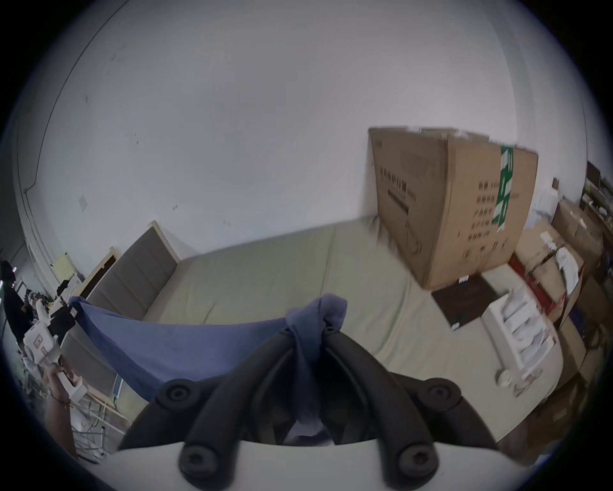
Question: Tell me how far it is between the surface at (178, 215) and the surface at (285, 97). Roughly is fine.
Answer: approx. 96 cm

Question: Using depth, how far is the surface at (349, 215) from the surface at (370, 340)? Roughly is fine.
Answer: approx. 70 cm

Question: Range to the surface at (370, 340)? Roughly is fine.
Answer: approx. 52 cm

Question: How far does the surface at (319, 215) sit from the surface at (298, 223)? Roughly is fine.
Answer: approx. 13 cm

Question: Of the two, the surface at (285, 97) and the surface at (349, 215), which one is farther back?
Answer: the surface at (349, 215)

